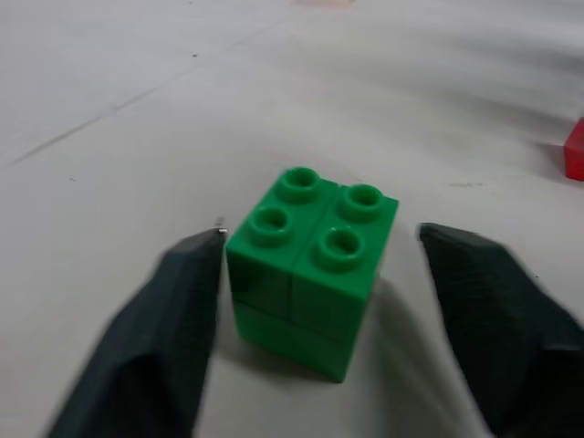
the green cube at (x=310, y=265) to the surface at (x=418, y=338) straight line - 4.6 cm
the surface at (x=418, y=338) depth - 10.2 cm
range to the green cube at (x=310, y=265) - 7.8 cm
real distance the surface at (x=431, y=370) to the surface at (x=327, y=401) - 2.9 cm
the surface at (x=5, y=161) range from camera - 17.1 cm
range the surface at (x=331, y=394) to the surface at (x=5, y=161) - 18.4 cm
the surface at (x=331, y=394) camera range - 9.1 cm
